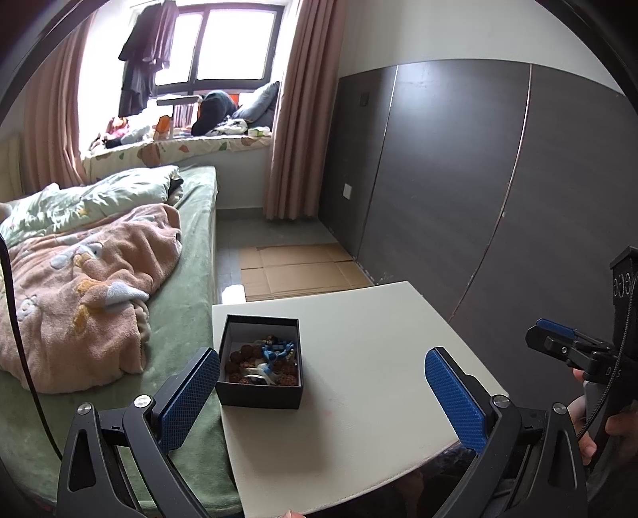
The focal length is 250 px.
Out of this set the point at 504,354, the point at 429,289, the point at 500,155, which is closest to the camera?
the point at 500,155

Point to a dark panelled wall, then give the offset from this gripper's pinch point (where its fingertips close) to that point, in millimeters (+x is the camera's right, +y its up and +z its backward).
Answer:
[458, 179], offset (489, 382, -593)

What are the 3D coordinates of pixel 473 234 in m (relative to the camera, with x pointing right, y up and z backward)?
(0.513, 0.143, -0.704)

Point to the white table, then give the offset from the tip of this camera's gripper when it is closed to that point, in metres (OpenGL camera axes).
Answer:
(379, 330), offset (0.105, -0.062, -0.293)

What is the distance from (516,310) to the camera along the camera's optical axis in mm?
564

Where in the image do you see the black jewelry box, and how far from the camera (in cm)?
(261, 392), 25.0 cm

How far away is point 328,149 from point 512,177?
140.9cm

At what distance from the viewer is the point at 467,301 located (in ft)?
2.47

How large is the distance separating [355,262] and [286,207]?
665 mm

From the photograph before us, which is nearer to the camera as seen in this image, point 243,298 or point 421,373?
point 421,373

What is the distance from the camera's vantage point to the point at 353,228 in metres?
1.47

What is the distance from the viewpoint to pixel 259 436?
0.24 m

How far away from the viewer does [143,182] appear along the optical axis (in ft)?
2.22

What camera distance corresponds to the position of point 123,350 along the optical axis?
0.25m

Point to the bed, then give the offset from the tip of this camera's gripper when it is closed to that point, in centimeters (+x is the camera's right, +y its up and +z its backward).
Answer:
[184, 318], offset (-23.6, -3.7, -24.2)

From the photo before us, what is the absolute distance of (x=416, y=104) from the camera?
80.9 centimetres

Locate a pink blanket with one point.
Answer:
[87,287]

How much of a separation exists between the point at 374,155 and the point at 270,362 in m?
1.21

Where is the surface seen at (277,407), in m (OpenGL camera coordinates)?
(-0.054, -0.162, -0.273)

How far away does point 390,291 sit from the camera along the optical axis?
526mm

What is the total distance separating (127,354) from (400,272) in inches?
42.18

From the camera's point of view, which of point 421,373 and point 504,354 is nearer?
point 421,373
